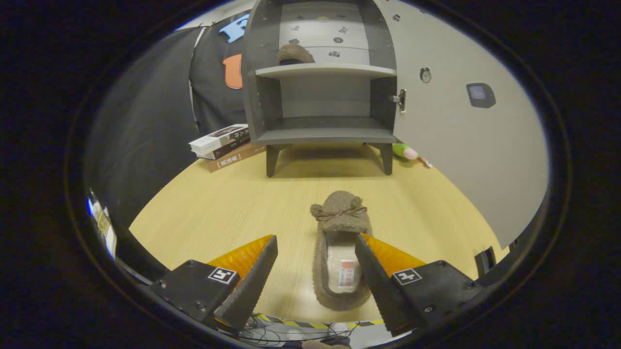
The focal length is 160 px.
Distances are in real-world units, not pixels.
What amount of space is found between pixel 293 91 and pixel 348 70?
0.25 metres

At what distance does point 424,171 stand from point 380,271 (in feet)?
1.58

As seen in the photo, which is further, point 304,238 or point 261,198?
point 261,198

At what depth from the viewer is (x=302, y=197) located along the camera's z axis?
34.9cm

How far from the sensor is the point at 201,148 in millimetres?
410

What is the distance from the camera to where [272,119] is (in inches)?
17.08

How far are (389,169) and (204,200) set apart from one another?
1.690 ft

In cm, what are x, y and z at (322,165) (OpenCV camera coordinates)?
(2.0, -5.4, 49.1)

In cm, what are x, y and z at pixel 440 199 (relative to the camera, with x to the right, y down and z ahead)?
(30.6, 5.4, 29.9)

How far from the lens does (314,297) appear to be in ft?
0.48

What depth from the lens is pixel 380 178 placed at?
40.6 centimetres

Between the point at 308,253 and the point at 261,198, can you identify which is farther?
the point at 261,198

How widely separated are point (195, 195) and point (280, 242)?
0.33 m

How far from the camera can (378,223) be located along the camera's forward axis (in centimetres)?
26.3

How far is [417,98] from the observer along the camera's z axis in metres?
0.21

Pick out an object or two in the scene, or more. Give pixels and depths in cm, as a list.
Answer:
- worktop [218,218]: 28.7 cm
- open cabinet [322,77]: 43.4 cm

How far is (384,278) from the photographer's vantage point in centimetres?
7.1

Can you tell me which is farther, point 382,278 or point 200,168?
point 200,168
